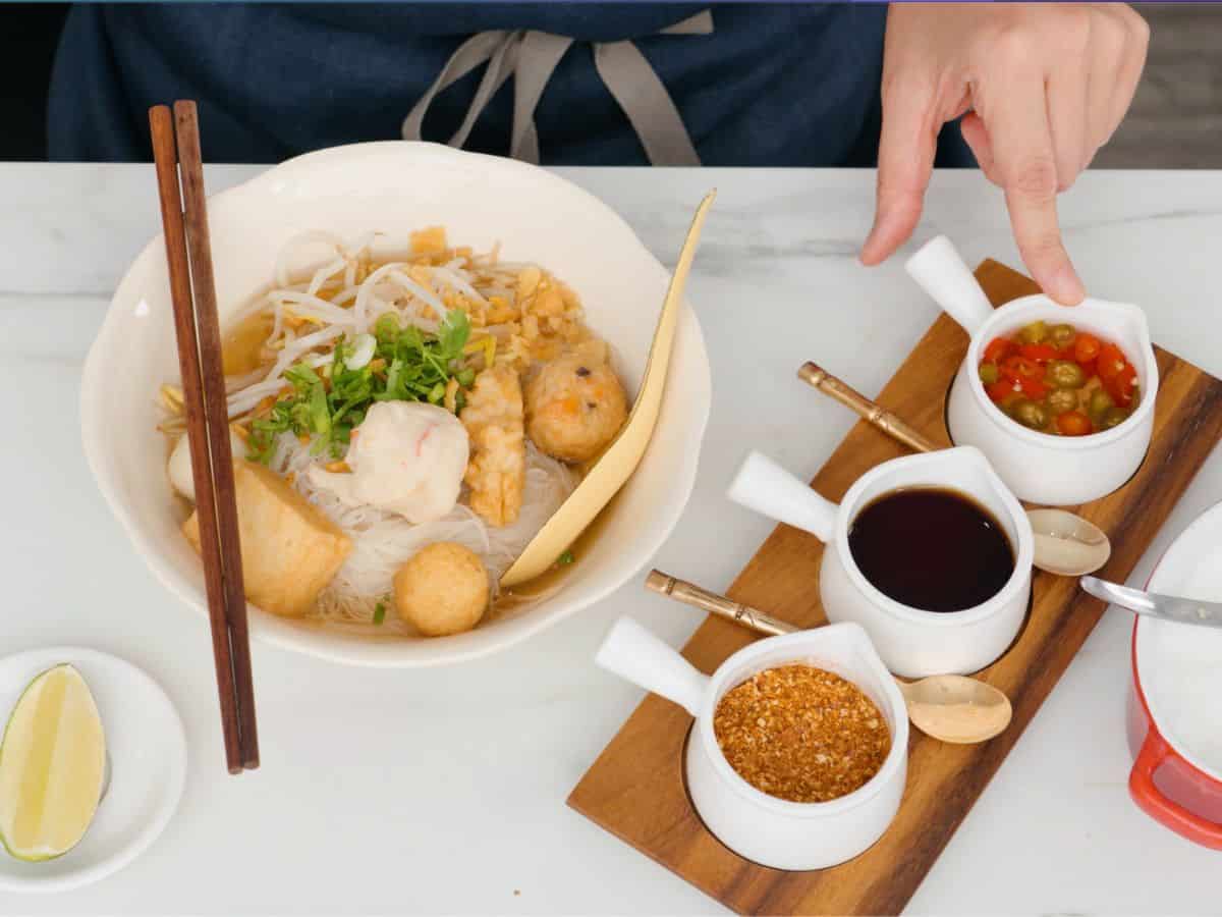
the depth at the bowl of noodle soup located at [340, 308]?
=> 30.3 inches.
The spot at pixel [625, 55] and the wooden chopsticks: which one is nearer to the camera?
=> The wooden chopsticks.
Depth of the white ceramic bowl located at [398, 210] from the viewer?
=> 30.5 inches.
Next, the distance between the white ceramic bowl located at [398, 210] and the metal spoon located at [924, 698].
=> 10.1 inches.
From the camera, how far is the metal spoon located at [924, 698]?
=> 28.3 inches.
What's the depth to the spot at pixel [165, 272]?
=> 28.6 inches.
